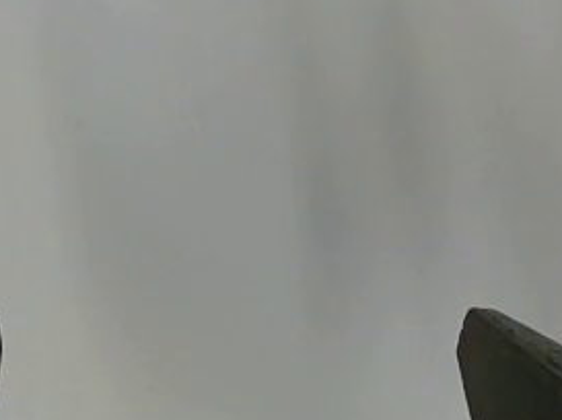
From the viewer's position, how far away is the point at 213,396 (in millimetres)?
346

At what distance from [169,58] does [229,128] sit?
4.1 centimetres

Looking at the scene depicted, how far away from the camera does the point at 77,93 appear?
1.184 ft

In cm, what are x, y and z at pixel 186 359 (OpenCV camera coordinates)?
(-4.2, 6.5, 34.9)

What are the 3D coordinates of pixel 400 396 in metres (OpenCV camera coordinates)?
(0.048, 0.076, 0.327)

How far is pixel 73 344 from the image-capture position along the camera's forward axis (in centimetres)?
36.2

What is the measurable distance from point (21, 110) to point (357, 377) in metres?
0.19

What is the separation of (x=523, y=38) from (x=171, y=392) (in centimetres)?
20.6

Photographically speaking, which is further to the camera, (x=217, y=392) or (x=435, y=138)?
(x=217, y=392)

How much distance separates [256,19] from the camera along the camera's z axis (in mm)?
341

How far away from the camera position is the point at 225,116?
34.4 cm

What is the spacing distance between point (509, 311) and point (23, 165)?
22.2 centimetres

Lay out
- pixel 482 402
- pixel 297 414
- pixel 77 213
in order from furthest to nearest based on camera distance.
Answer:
pixel 77 213 > pixel 297 414 > pixel 482 402

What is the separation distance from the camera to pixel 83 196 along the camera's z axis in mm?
360

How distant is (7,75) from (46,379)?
14.3 centimetres

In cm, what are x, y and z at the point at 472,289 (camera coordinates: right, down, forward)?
(7.5, 3.1, 32.1)

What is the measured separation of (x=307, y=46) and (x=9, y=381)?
8.11 inches

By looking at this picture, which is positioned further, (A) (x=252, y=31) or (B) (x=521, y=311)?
(A) (x=252, y=31)

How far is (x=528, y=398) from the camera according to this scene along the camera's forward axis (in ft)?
0.39

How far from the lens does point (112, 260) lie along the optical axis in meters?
0.36

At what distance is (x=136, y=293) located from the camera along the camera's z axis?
1.163 ft

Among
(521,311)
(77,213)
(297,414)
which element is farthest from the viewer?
(77,213)
